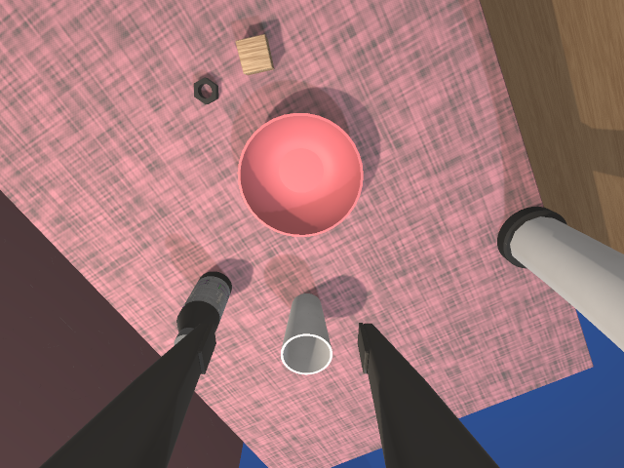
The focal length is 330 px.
Query: How far away from the viewer does the bottle at pixel (204, 303) sit? Use m.
Result: Approximately 0.43m
Query: How far away from the viewer does the cup at pixel (306, 348) sit? Use m.
Result: Approximately 0.48m
Query: How far away from the viewer does the spot at (598, 110) sit? Use m.
Result: Approximately 0.62m
